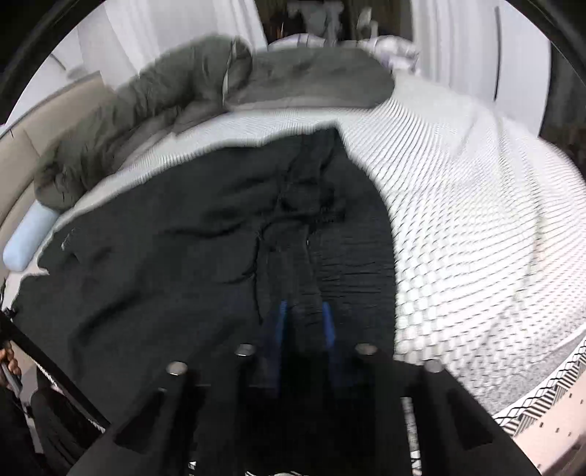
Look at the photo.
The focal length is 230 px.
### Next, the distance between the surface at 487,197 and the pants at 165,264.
13.3 inches

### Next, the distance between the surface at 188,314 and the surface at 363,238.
5.3 inches

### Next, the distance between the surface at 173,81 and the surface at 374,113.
30.5 inches

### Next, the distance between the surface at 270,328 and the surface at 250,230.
4.1 inches

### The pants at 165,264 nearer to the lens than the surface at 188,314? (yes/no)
no

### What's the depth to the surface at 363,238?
5.8 inches

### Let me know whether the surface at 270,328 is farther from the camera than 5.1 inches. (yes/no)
no

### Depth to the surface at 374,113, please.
16.0 inches

